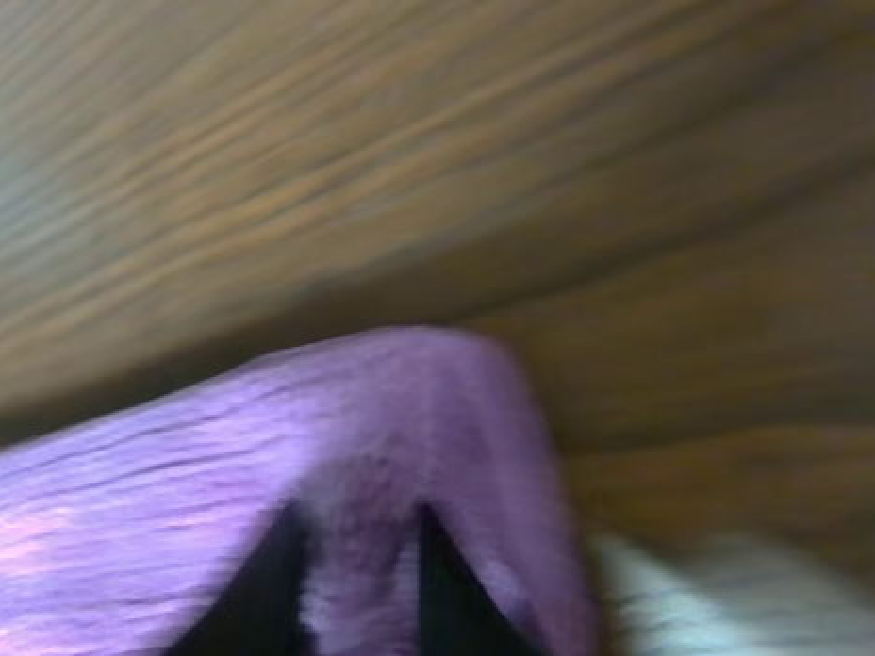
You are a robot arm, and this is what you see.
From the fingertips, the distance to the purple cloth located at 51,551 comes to 11 centimeters.
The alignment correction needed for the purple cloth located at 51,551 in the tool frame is 8 centimeters to the left and 5 centimeters down.
